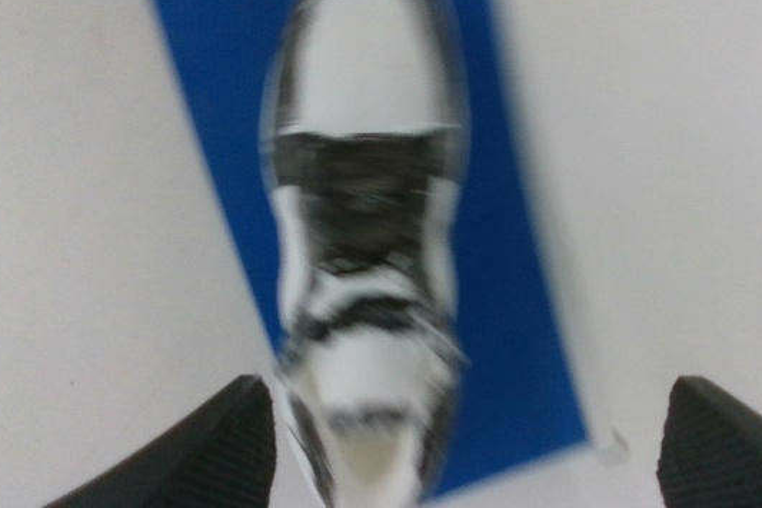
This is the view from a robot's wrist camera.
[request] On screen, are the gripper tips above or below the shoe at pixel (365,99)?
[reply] below
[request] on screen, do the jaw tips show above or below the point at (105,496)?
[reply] above
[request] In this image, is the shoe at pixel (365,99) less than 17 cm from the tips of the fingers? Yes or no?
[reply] yes
